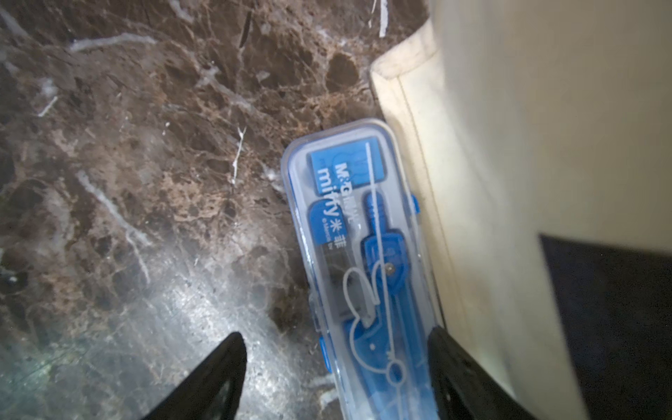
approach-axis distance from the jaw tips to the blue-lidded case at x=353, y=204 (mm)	27
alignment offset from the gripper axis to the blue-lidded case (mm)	7 right and 45 up
